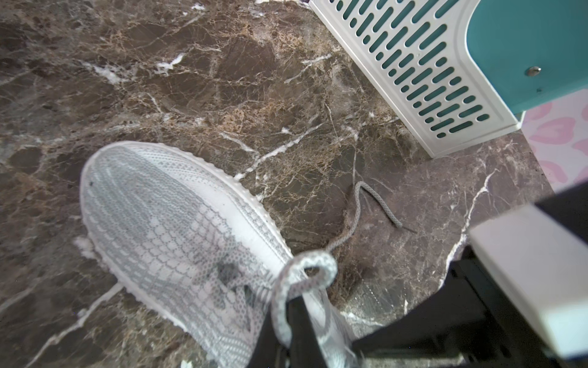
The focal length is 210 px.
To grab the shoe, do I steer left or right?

left

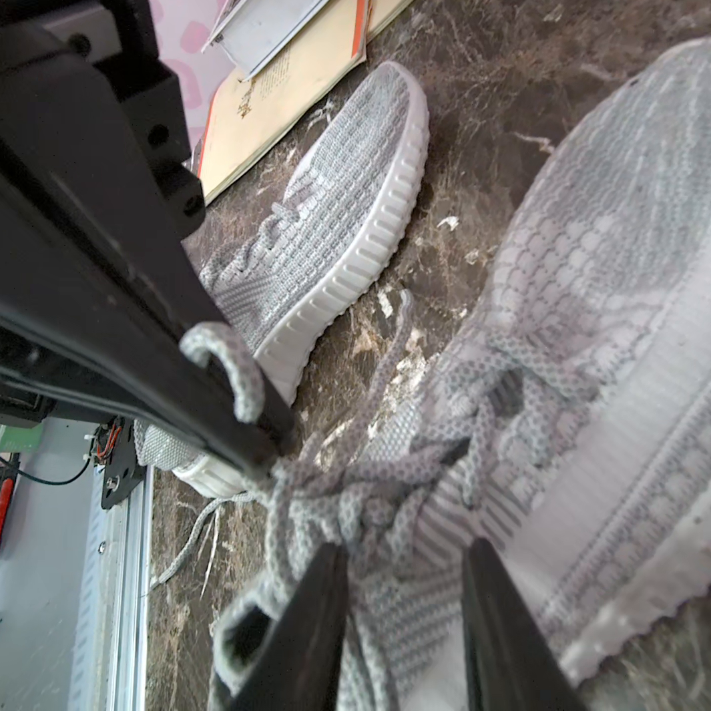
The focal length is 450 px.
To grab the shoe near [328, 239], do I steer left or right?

left

